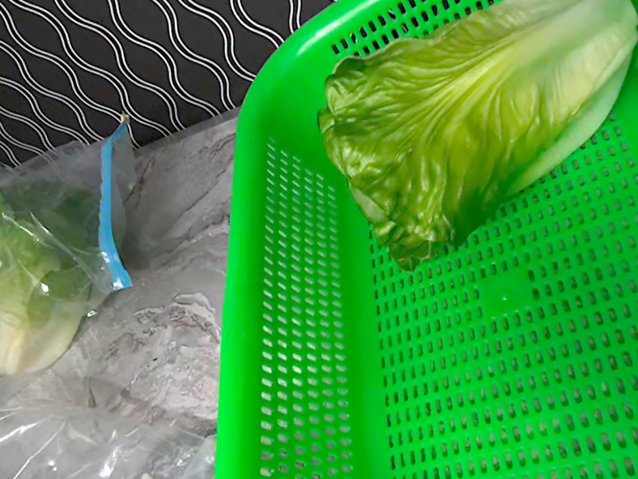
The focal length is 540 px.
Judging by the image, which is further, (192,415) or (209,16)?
(209,16)

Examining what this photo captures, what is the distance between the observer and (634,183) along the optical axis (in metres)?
0.293

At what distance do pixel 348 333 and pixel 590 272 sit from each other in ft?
0.475

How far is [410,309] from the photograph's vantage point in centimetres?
33.8

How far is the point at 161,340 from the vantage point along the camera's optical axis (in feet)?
1.583

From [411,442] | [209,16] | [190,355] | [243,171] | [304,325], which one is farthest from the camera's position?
[209,16]

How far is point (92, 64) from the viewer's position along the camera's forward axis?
620 millimetres

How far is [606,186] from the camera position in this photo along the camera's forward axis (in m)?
0.302

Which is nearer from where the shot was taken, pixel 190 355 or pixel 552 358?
pixel 552 358

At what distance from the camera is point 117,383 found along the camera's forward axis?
0.488 meters

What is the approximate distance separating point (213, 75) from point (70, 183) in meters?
0.185

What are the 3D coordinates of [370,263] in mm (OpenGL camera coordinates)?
(35, -17, -374)

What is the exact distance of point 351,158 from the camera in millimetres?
277

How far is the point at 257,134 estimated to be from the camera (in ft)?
1.216

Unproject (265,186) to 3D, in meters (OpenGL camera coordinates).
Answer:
(-0.034, 0.030, -0.350)

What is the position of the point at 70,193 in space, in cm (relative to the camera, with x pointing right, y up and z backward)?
(-22.5, 3.6, -50.7)

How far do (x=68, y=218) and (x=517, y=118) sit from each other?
0.388 metres

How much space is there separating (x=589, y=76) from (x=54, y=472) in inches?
19.67

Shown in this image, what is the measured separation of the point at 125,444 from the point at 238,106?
349mm

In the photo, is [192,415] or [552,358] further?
[192,415]

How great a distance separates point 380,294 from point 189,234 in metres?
0.246

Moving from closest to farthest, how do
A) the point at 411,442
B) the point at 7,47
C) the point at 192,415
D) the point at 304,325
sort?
the point at 411,442, the point at 304,325, the point at 192,415, the point at 7,47

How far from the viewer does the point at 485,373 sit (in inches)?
11.42
